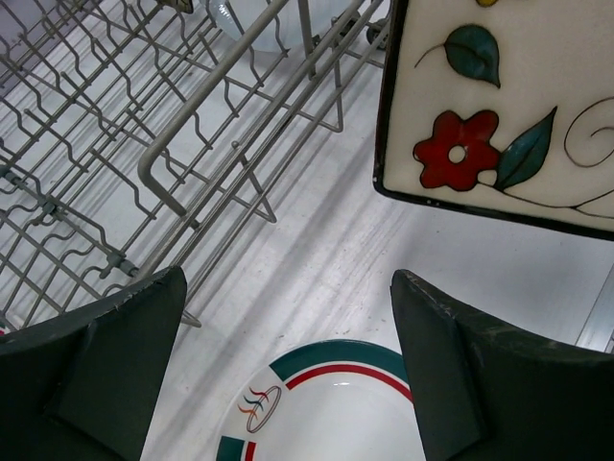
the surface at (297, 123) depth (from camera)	41 cm
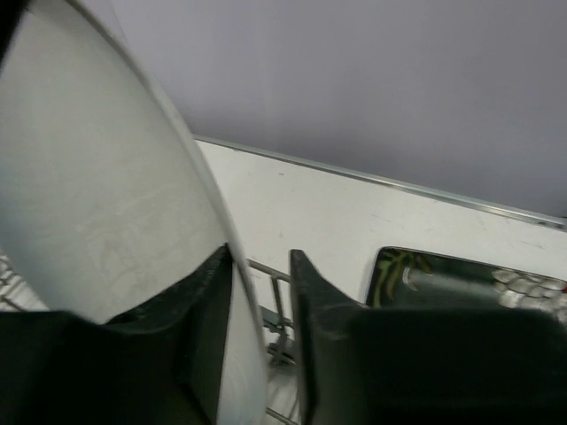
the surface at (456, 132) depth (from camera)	43 cm
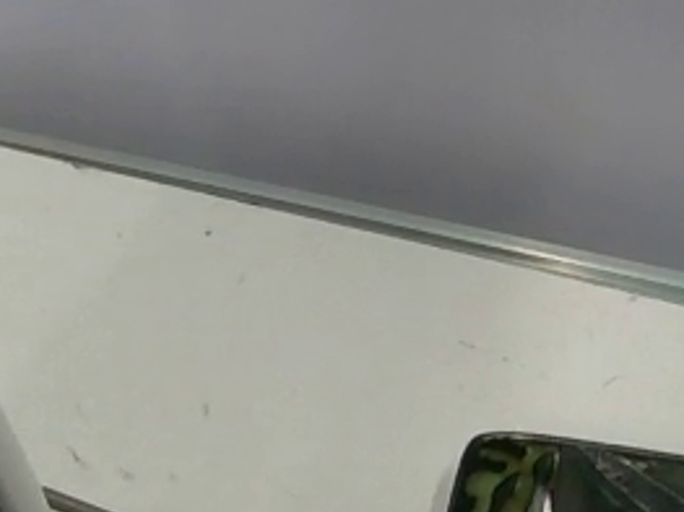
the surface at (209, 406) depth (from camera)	45 cm
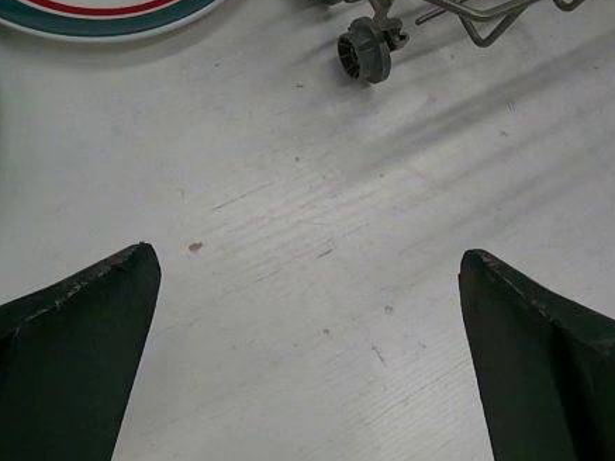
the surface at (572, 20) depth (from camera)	34 cm
